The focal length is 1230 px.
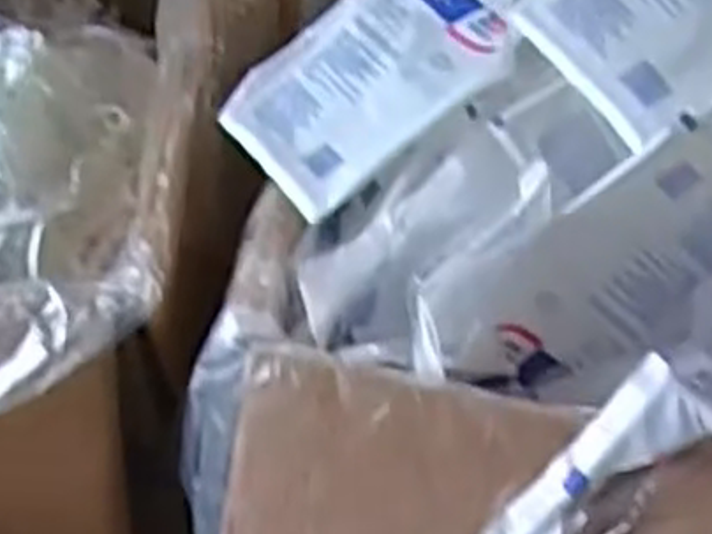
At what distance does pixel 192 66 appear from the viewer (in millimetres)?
773

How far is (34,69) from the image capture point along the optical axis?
32.62 inches

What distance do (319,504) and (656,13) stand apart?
31.8 cm

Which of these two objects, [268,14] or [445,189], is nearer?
[445,189]

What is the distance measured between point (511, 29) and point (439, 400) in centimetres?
22.8

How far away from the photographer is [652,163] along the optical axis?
1.941ft

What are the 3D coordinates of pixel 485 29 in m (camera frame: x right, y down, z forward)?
(0.075, -0.138, 0.707)

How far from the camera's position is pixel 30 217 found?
78.8 centimetres

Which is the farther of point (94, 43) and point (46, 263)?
point (94, 43)

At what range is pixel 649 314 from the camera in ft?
2.189

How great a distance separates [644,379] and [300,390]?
0.164 m

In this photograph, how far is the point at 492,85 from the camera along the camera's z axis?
0.687m

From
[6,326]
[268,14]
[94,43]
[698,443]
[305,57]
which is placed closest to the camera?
[698,443]

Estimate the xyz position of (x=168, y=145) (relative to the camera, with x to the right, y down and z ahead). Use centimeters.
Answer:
(-11.3, -7.3, 73.1)

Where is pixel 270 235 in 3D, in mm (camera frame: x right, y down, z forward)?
(-47, -18, 678)

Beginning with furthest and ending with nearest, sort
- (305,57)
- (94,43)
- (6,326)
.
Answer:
(94,43) → (305,57) → (6,326)

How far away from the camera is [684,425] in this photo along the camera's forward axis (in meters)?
0.566

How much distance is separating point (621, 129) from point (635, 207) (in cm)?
5.7

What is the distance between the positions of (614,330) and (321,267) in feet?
0.547

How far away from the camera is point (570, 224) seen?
24.00 inches

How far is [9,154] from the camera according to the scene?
78.6cm

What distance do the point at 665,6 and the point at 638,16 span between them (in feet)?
0.051

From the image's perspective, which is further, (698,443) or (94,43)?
(94,43)
